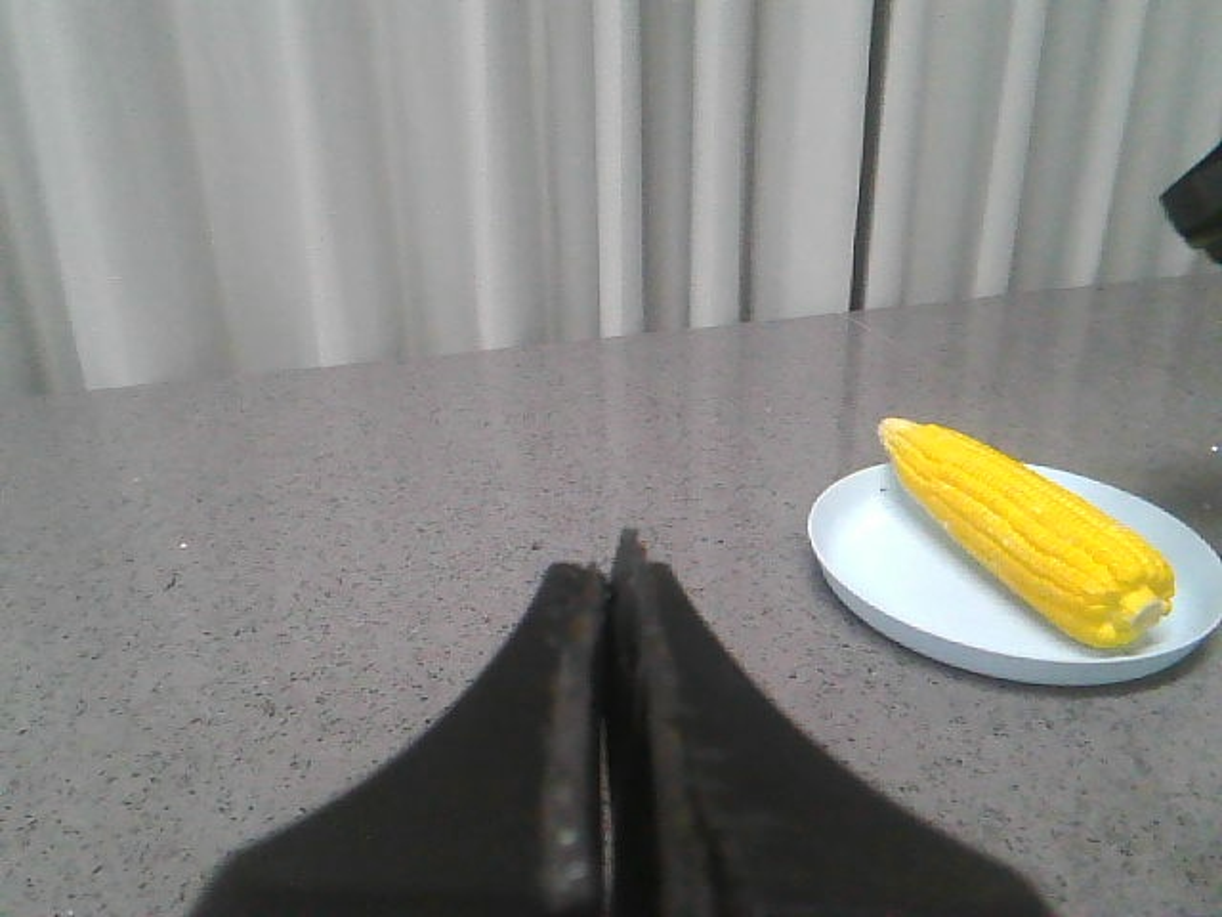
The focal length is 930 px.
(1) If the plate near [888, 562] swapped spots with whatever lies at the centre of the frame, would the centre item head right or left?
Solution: right
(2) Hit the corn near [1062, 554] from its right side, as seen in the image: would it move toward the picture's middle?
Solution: yes
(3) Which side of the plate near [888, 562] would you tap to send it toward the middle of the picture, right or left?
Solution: right
